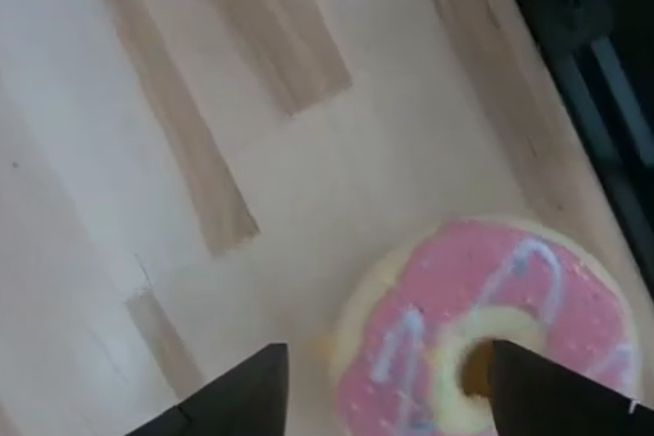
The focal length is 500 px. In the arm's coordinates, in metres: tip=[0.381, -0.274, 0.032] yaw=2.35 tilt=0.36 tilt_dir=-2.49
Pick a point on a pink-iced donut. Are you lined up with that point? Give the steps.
Pink-iced donut: at (492, 378)
Spot straight below the gripper: (388, 356)
Gap right in the picture ~ 0.020 m
Gap up in the picture ~ -0.003 m
Picture right, in the arm's axes = (cos(yaw), sin(yaw)) = (cos(2.35), sin(2.35)) = (-0.703, 0.711)
Picture up, in the arm's axes = (-sin(yaw), cos(yaw)) = (-0.711, -0.703)
Move = gap right * picture right + gap up * picture up = 0.020 * (-0.703, 0.711) + (-0.003) * (-0.711, -0.703) = (-0.012, 0.016) m
Goal = tip + move = (0.381, -0.274) + (-0.012, 0.016) = (0.369, -0.258) m
Length of the move = sqrt((-0.012)**2 + 0.016**2) = 0.02000 m
Lined up (within 0.02 m)? 0.02000 >= 0.02, so no
